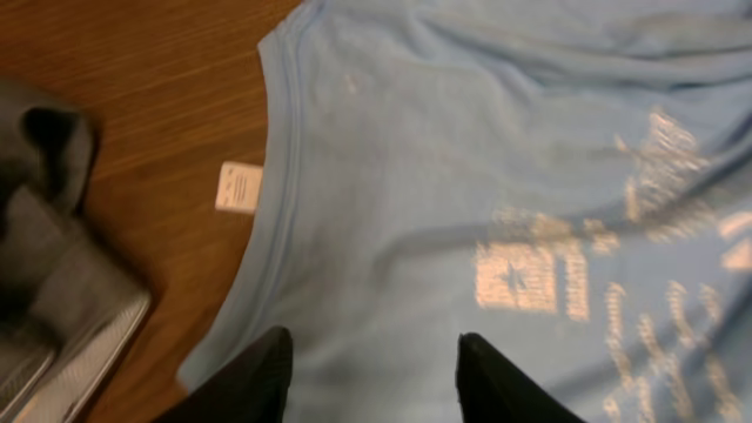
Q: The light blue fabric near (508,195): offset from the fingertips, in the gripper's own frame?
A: 81 millimeters to the right, 22 millimeters down and 145 millimeters forward.
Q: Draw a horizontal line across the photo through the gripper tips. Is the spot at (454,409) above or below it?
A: Below.
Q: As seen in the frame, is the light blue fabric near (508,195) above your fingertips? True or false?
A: True.
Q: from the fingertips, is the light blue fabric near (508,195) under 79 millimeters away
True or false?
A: False.
